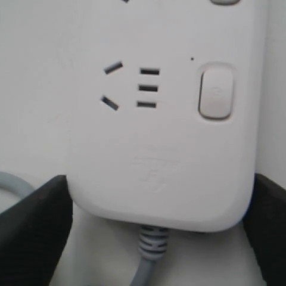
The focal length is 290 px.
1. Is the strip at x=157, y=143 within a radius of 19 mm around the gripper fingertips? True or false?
false
